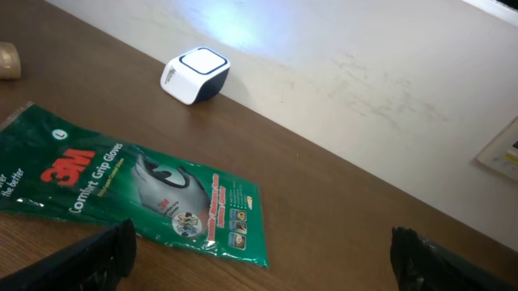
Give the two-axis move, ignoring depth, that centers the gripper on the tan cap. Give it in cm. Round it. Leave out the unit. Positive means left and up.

(33, 2)

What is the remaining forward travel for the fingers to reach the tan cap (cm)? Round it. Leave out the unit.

29

